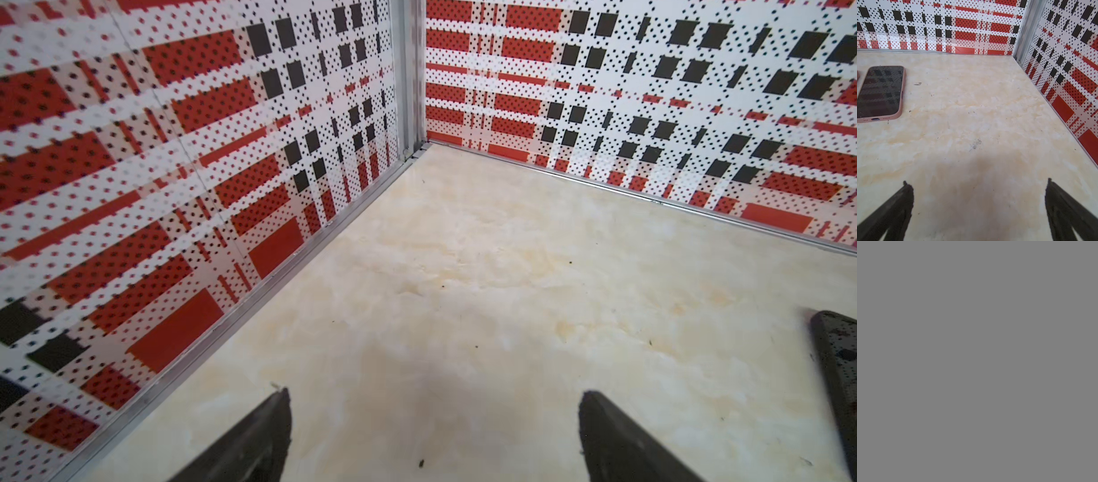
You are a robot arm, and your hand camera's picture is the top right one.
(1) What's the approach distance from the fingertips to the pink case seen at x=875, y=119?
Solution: 13.9 centimeters
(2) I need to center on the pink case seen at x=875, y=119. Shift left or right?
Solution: Left
